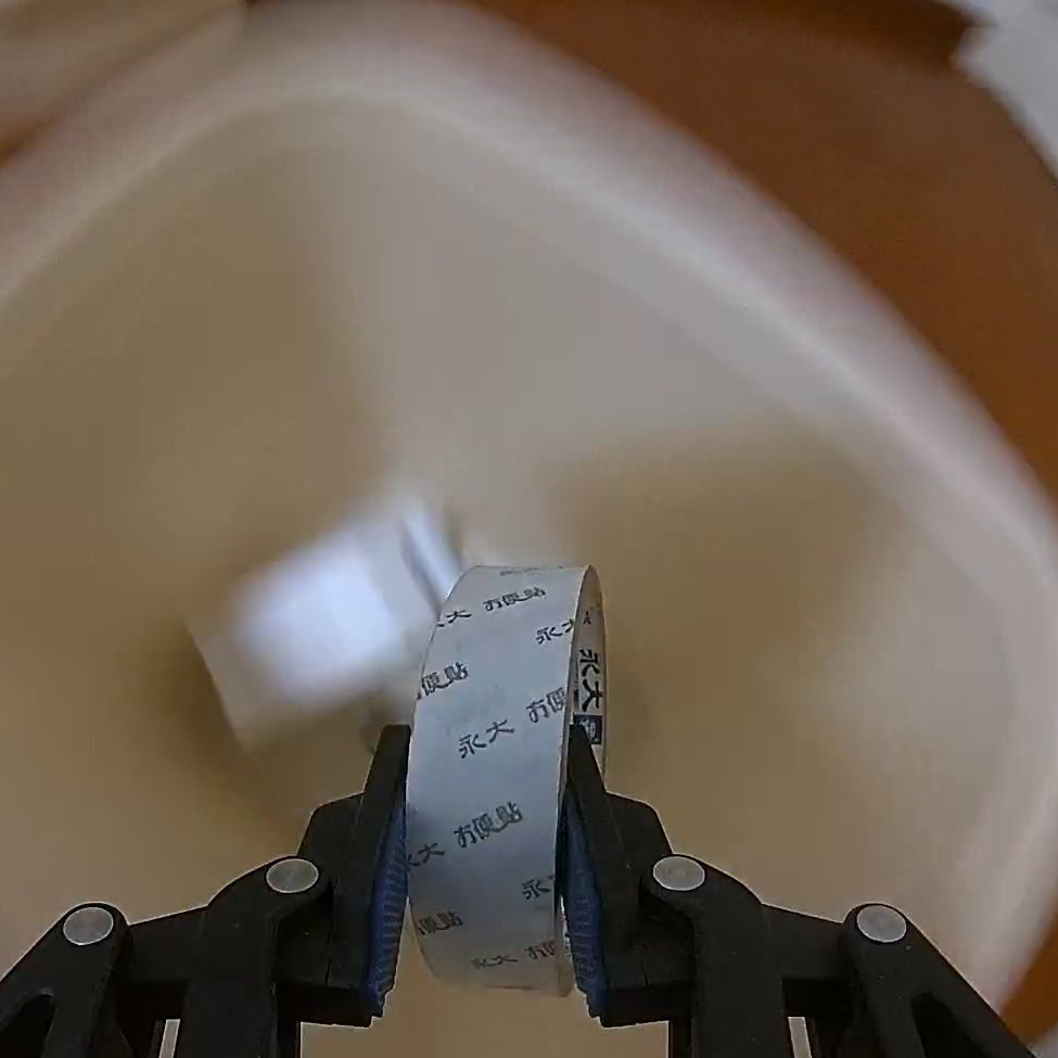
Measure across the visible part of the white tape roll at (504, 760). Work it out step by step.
Actual span ≈ 2.5 cm
Edges: (407, 763), (563, 781)
Span in the image = √((563 - 407)² + (781 - 763)²) = 157 px
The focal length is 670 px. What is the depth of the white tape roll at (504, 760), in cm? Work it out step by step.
Depth = focal length × actual span / span in the image = 670 × 2.5 / 157 = 10.7 cm
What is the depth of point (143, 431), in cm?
34.4
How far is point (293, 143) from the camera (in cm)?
40.0
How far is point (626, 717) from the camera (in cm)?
33.1
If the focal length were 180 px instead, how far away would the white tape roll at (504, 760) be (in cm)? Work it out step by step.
Depth = focal length × actual span / span in the image = 180 × 2.5 / 157 = 2.9 cm
